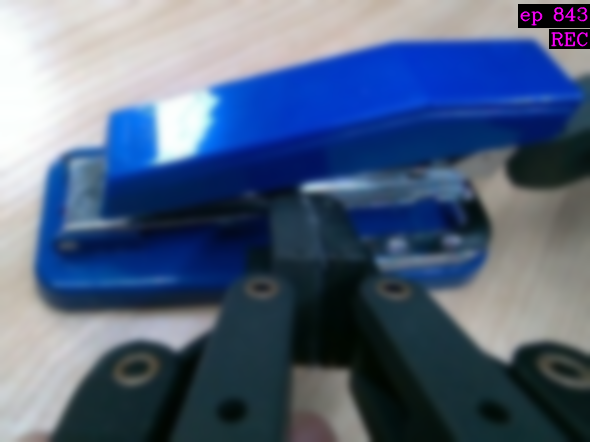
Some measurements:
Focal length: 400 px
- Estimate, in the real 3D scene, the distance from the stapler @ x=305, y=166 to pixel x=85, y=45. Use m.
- Measured point to point, the stapler @ x=305, y=166 and pixel x=85, y=45 are 0.132 m apart.
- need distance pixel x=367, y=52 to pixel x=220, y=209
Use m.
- In the real scene, pixel x=367, y=52 and pixel x=220, y=209 are separated by 0.052 m, point to point.
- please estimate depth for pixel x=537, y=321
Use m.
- Measured from the camera, pixel x=537, y=321 is 0.131 m away.
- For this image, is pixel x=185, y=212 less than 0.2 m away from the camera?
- Yes
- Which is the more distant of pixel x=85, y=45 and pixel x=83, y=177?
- Between pixel x=85, y=45 and pixel x=83, y=177, the more distant from the lens is pixel x=85, y=45.
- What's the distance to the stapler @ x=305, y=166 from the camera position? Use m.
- Relative to the camera, the stapler @ x=305, y=166 sits at a depth of 0.086 m.
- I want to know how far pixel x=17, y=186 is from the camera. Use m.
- Pixel x=17, y=186 lies at roughly 0.117 m from the camera.
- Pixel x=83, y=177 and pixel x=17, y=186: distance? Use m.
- Pixel x=17, y=186 lies at a distance from pixel x=83, y=177 of about 0.034 m.
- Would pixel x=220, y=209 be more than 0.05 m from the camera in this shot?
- Yes
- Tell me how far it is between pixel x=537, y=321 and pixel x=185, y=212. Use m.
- The actual distance between pixel x=537, y=321 and pixel x=185, y=212 is close to 0.113 m.
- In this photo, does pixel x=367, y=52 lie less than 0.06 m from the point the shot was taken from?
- No
